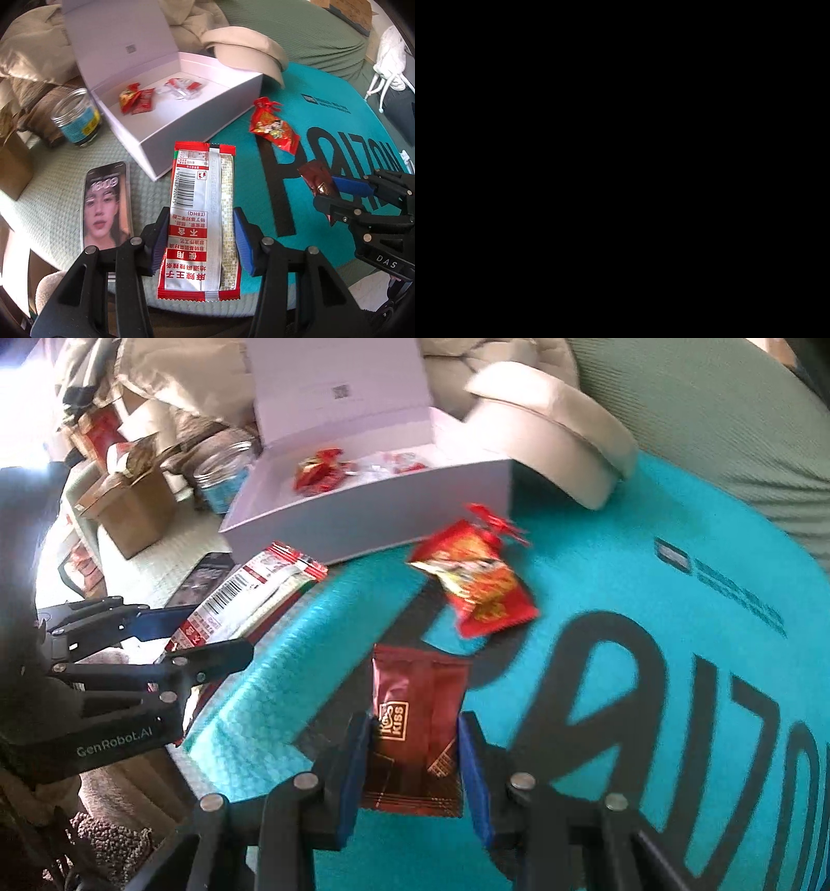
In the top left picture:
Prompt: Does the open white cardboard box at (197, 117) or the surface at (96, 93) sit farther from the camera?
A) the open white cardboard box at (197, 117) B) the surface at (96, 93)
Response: B

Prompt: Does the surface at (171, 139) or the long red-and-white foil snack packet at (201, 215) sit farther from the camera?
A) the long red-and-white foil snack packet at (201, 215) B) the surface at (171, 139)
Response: B

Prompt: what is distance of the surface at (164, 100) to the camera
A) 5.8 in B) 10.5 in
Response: B

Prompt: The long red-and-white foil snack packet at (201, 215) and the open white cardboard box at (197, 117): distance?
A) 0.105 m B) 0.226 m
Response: A

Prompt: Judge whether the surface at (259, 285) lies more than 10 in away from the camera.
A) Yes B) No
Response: B

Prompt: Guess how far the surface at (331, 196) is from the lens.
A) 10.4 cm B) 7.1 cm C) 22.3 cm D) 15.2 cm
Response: A

